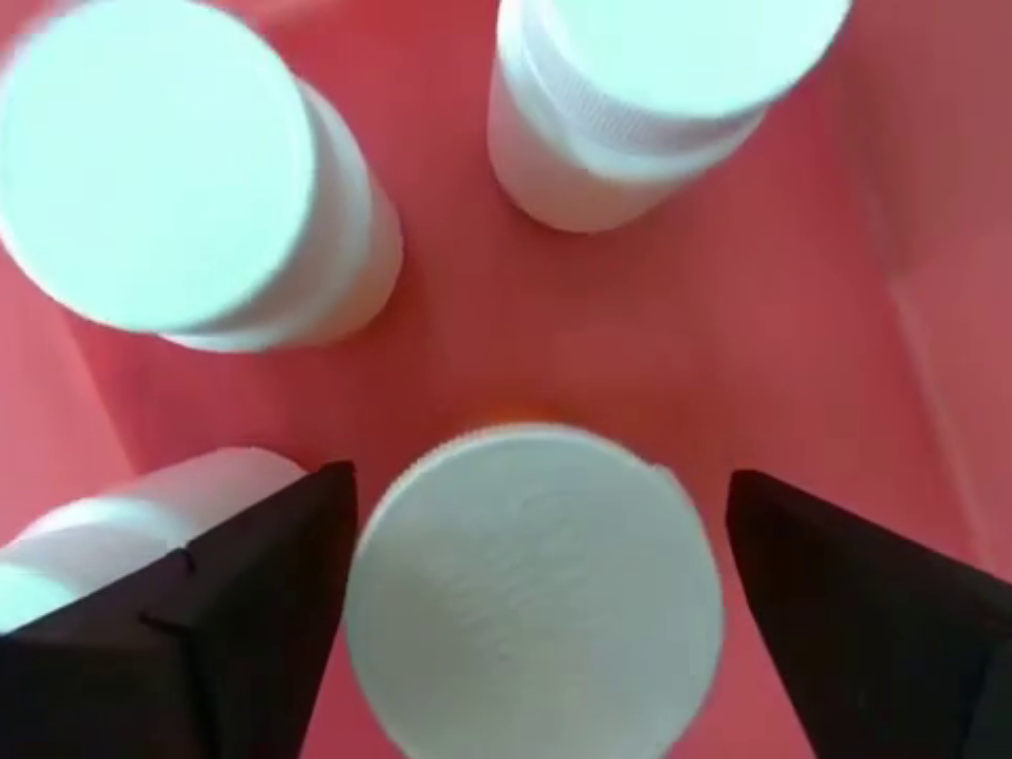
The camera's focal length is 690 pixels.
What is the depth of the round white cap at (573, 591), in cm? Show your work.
Real span: about 4.3 cm
Endpoints: (348, 591), (719, 591)
Span in the image = 719 - 348 = 371 px
Depth = focal length * real span / span in the image = 690 * 4.3 / 371 = 8.0 cm
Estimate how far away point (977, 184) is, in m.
0.145
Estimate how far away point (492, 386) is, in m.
0.146
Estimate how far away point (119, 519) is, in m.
0.090
